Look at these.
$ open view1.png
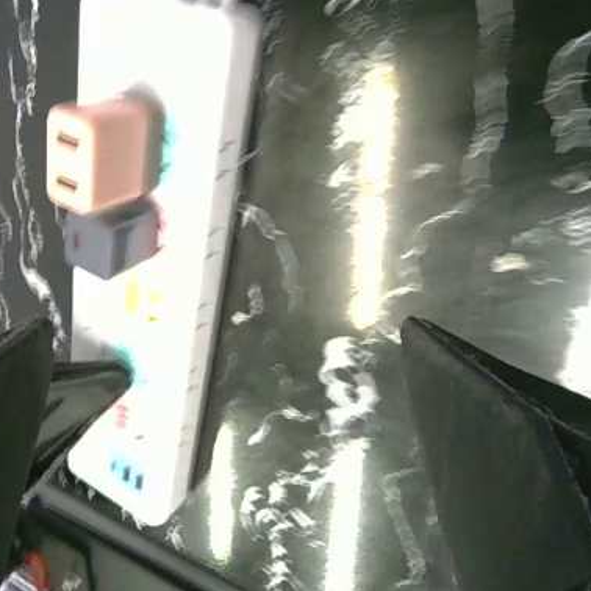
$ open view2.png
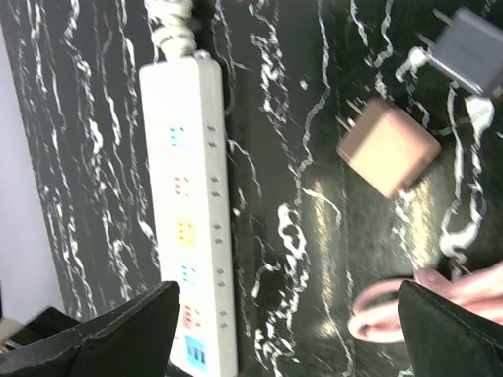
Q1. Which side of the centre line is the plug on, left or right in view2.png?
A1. right

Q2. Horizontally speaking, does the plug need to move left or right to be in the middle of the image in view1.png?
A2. right

